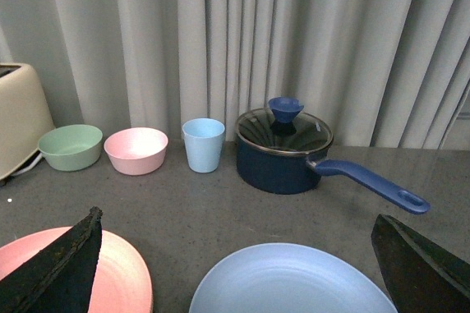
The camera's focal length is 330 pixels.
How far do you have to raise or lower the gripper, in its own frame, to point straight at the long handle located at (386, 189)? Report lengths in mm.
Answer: down by 185 millimeters
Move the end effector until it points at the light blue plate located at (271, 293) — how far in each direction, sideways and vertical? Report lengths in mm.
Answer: right by 67 millimeters / down by 267 millimeters
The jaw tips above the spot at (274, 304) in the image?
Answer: yes
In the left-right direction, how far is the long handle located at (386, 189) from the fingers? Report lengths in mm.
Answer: right by 223 millimeters
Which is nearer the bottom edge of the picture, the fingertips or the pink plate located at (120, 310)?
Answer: the pink plate located at (120, 310)
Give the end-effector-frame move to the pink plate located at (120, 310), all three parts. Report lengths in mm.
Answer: left by 104 millimeters / down by 261 millimeters / forward by 144 millimeters
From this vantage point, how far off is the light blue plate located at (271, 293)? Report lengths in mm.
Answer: 382 millimeters
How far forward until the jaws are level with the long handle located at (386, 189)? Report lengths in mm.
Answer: 264 millimeters
